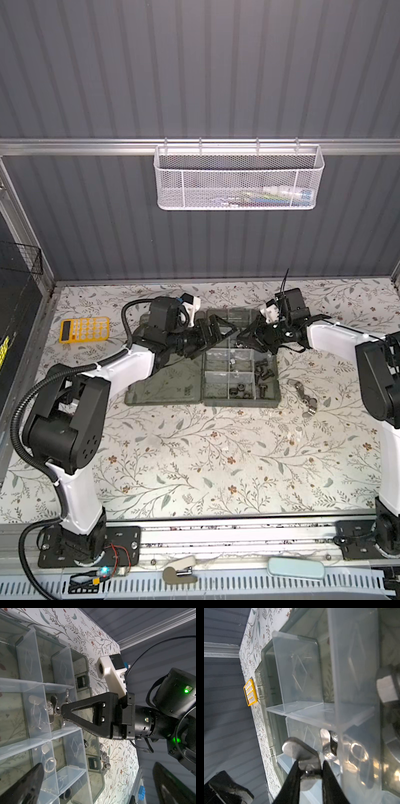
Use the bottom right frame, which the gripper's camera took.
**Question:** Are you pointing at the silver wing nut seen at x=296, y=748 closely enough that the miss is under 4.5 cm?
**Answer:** Yep.

